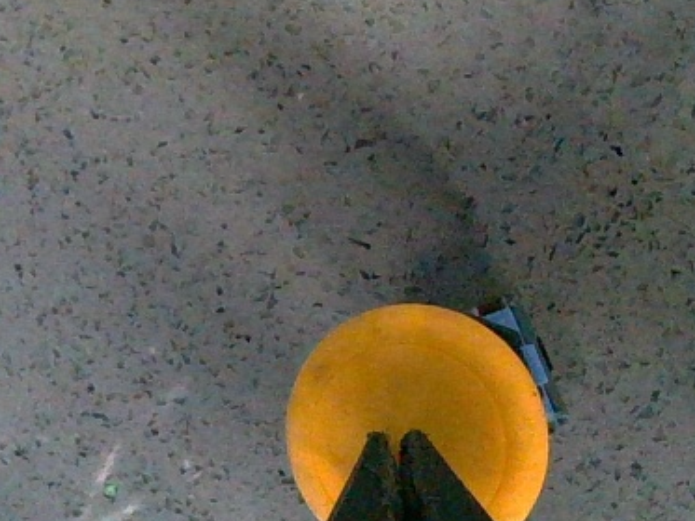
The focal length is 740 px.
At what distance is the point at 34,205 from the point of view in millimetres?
213

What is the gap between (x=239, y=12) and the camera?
19.2 cm

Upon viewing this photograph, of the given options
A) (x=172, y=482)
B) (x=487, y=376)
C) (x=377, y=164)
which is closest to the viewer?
(x=487, y=376)

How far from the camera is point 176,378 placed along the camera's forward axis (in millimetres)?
197

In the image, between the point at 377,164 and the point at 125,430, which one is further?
the point at 125,430

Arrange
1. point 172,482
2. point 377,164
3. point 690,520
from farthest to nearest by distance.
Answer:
point 172,482 → point 377,164 → point 690,520

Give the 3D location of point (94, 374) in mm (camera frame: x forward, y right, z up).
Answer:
(205, -71, -32)

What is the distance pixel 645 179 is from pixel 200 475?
13.1 cm

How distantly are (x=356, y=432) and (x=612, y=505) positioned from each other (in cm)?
8.0

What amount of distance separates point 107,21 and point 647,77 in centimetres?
14.2

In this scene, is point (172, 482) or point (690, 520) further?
point (172, 482)

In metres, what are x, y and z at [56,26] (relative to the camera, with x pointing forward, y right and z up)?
(0.213, -0.083, 0.067)

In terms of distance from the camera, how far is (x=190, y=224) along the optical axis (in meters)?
0.197

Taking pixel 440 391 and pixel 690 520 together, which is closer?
pixel 440 391

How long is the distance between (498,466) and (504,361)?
14 millimetres

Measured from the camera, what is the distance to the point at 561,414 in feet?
0.513

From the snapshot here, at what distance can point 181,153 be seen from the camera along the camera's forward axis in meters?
0.198

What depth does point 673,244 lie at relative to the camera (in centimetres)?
15.4

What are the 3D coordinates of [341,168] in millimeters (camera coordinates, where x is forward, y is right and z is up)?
(180, -1, 22)

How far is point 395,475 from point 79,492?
0.148 metres

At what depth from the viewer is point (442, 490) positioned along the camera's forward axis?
8.4 cm

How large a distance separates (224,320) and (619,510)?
10.4cm

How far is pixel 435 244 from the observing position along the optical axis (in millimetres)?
169
